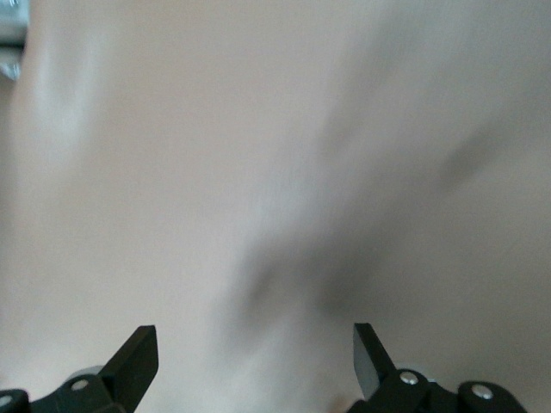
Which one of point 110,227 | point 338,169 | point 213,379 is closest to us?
point 338,169

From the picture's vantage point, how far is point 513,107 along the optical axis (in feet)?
0.606

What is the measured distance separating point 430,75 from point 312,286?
178mm

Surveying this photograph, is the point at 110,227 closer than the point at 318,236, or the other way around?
the point at 318,236

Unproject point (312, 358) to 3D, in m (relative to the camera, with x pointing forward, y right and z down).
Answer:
(0.312, 0.033, 0.142)

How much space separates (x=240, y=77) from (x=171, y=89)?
5.9 cm

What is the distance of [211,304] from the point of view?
12.95 inches

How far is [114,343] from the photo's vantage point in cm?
41.9

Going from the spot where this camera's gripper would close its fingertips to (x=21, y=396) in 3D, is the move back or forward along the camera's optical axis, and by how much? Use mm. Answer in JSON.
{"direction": "back", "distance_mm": 66}

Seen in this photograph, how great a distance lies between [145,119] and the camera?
26.8 centimetres

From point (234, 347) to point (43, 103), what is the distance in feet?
0.965

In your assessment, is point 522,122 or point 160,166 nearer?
point 522,122

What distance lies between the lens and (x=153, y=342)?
0.147 meters

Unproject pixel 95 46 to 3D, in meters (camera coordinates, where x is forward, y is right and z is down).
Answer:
(0.257, -0.142, -0.126)

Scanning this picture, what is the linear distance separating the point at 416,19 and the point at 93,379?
22.5 cm

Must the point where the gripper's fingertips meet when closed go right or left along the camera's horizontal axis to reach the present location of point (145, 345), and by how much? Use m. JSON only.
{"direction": "left", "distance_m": 0.043}

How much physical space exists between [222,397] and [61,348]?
25.2 cm

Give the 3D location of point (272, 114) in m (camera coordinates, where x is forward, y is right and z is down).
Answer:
(0.233, -0.004, -0.065)

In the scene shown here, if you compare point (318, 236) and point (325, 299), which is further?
point (325, 299)

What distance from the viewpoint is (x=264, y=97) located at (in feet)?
0.754

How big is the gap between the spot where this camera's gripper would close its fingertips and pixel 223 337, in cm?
20.0

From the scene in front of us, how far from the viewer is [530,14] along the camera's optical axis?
168mm

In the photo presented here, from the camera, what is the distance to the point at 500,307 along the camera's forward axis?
23.1 centimetres

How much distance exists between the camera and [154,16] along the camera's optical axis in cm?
23.4

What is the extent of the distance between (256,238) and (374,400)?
19.6 centimetres

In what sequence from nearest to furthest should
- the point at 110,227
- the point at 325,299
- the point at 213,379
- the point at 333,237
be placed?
the point at 333,237 < the point at 325,299 < the point at 110,227 < the point at 213,379

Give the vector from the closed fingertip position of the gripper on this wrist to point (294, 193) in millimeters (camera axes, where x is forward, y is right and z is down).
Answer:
(86, 24, -71)
